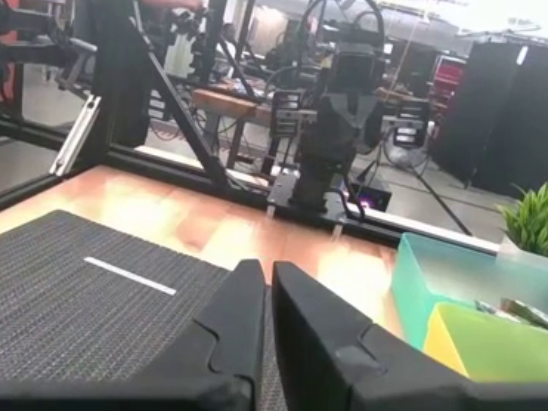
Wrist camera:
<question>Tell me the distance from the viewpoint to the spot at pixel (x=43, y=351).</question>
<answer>It's about 32.7 cm away.</answer>
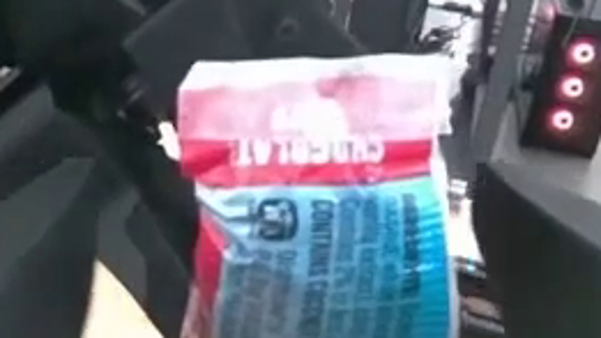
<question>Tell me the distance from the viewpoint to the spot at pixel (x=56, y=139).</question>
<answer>It's about 15.7 cm away.</answer>
